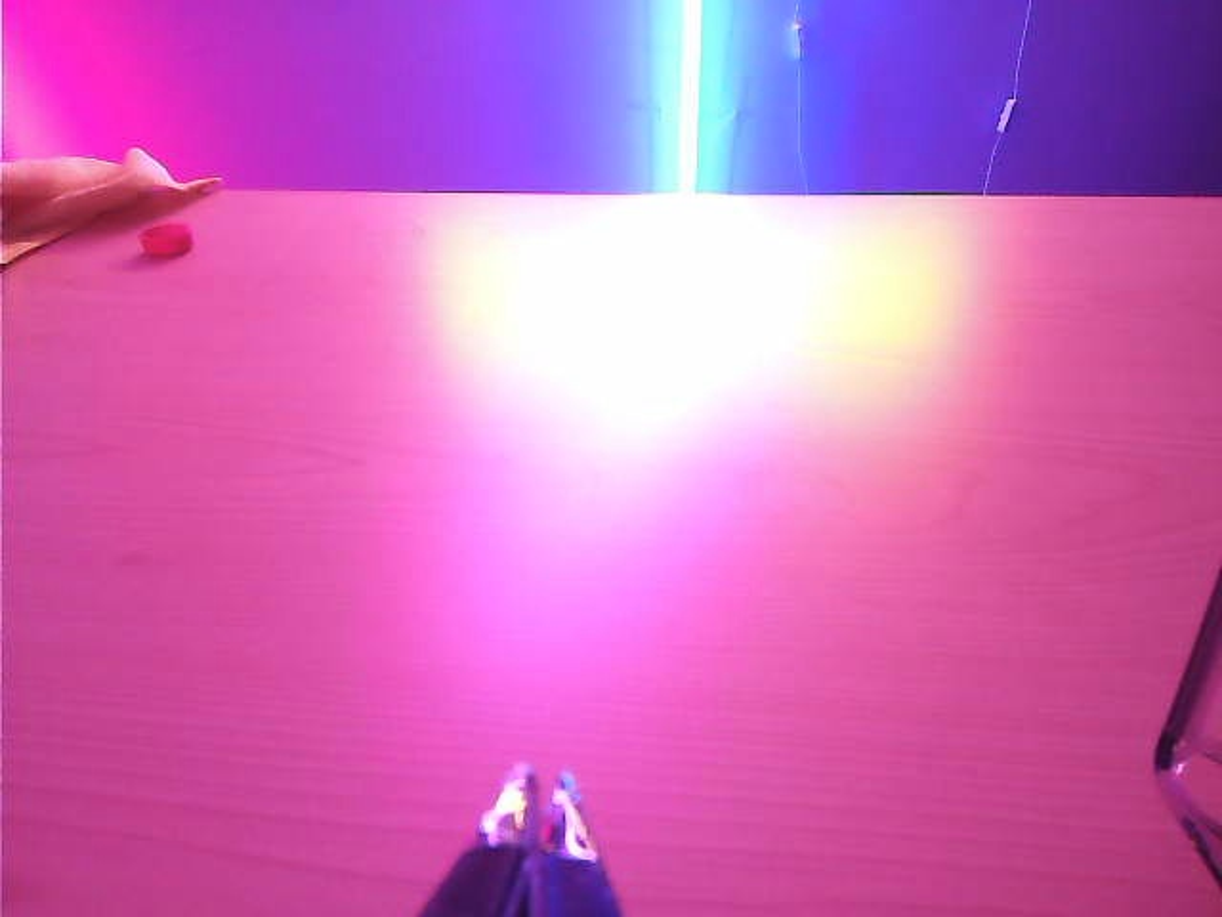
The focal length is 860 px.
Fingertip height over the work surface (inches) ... 5.1
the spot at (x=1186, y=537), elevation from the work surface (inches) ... 0.0
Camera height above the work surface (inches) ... 8.4
